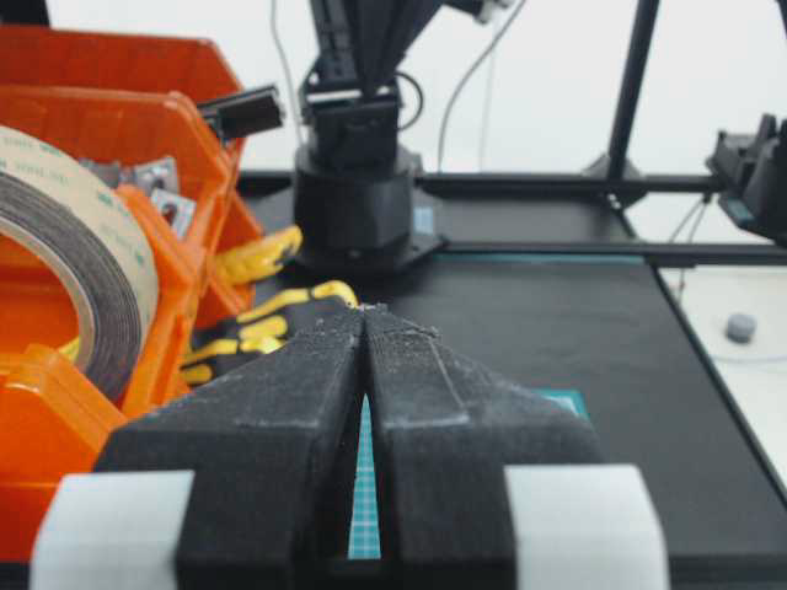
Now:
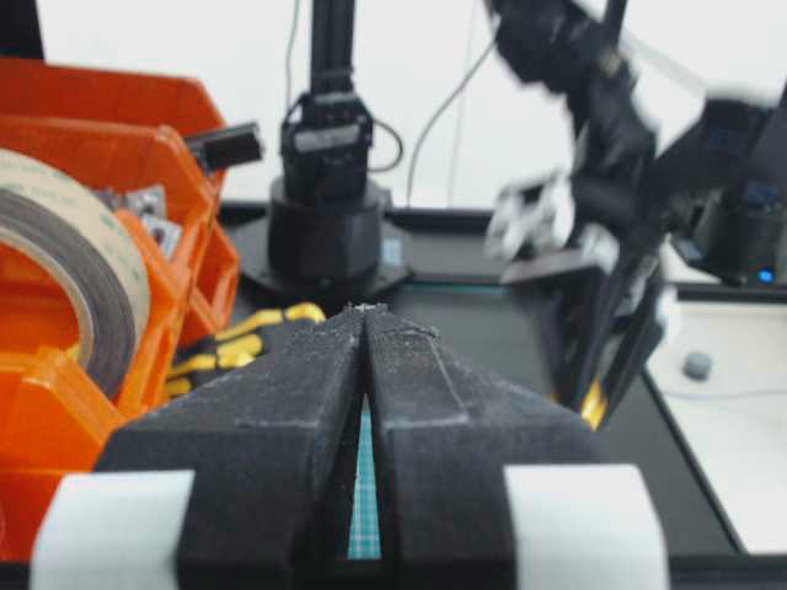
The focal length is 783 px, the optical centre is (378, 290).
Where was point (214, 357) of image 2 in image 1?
[236, 340]
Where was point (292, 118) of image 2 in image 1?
[312, 79]
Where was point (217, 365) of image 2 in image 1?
[238, 350]
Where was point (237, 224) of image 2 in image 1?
[260, 195]
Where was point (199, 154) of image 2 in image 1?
[214, 121]
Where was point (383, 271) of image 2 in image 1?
[414, 241]
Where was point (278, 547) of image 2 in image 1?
on the gripper
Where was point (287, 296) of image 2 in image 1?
[316, 270]
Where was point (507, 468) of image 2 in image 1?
on the gripper
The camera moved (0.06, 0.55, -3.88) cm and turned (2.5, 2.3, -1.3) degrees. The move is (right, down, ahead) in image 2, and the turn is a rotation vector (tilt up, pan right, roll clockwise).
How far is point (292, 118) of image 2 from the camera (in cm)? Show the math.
Same point in image 1: (312, 79)
Lens distortion: small
Corrected for the turn = (312, 79) rotated by (-2.5, -2.3, 1.3) degrees = (285, 113)
Disparity in x = 285 - 292 = -7 px, too small to triangulate
Estimated depth: about 68.9 cm
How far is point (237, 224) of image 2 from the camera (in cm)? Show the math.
Same point in image 1: (260, 195)
Lens distortion: small
Corrected for the turn = (260, 195) rotated by (-2.5, -2.3, 1.3) degrees = (230, 226)
Disparity in x = 230 - 237 = -7 px, too small to triangulate
Estimated depth: about 82.7 cm
